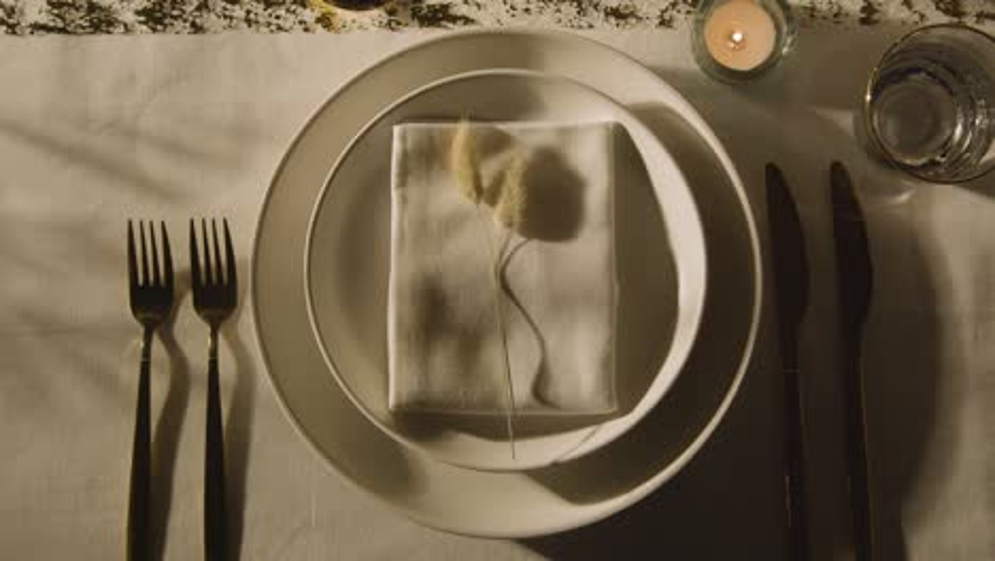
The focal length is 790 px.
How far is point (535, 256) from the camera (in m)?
0.580
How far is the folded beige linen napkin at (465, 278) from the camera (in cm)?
55.0
